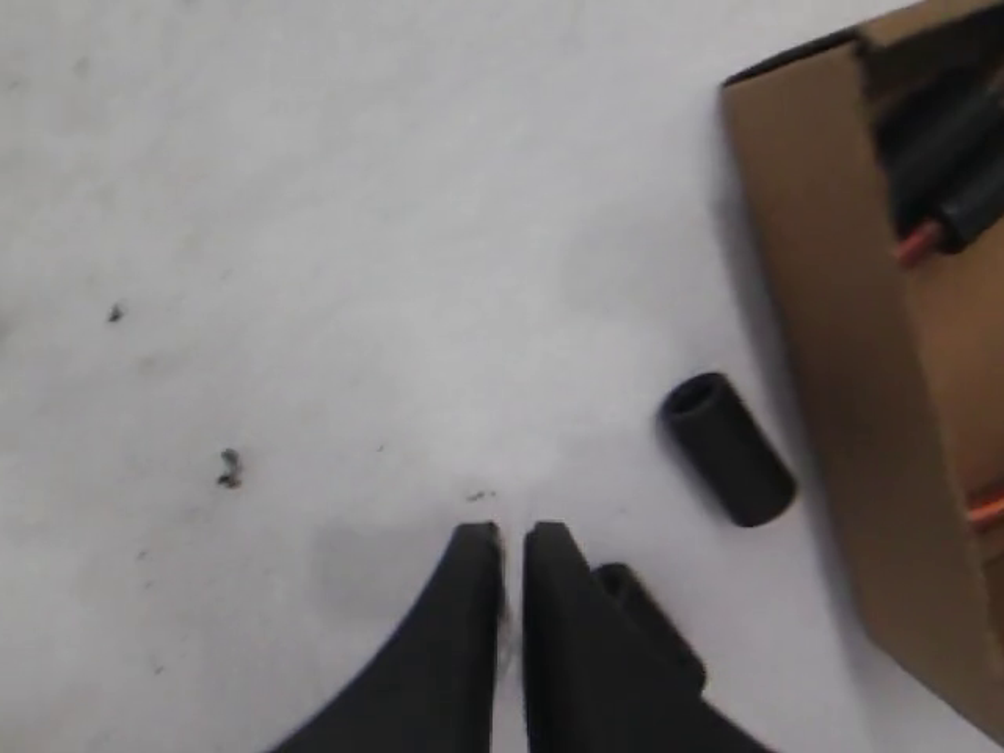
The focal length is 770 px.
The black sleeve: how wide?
1.9 centimetres
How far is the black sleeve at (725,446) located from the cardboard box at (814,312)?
3.6 centimetres
